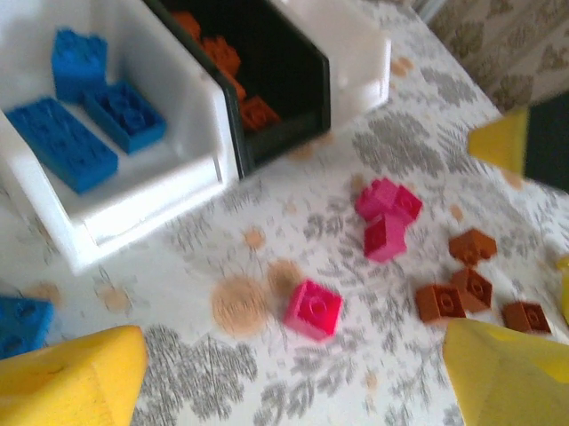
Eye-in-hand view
What's the distance to the spot at pixel (165, 109) from the camera position (cm)?
Answer: 25.3 cm
depth of the single pink lego located at (313, 309)
[cm]
Answer: 24.0 cm
Can you tell me whether the spot at pixel (262, 153) or the spot at pixel (148, 303) is closer to the camera?
Answer: the spot at pixel (148, 303)
Give the depth of the spot at pixel (129, 91) relative to the camera. [cm]
Answer: 25.5 cm
